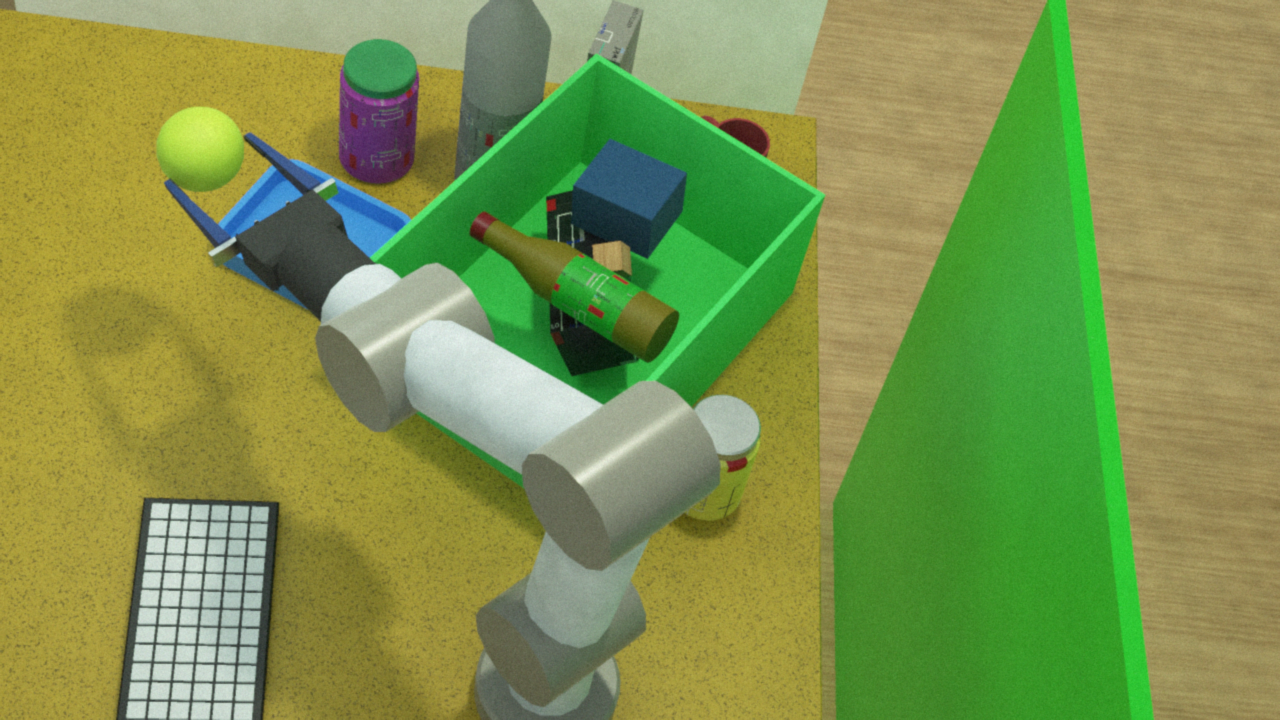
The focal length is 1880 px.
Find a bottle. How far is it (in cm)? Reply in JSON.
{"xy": [583, 288], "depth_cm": 186.1}
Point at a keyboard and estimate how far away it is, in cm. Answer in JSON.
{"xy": [200, 611], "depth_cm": 176.8}
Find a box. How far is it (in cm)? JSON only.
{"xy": [628, 198], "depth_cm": 193.7}
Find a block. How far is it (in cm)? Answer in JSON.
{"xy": [614, 257], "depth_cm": 191.5}
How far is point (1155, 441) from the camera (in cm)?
316.3
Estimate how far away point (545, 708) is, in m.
1.719
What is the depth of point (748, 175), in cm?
201.6
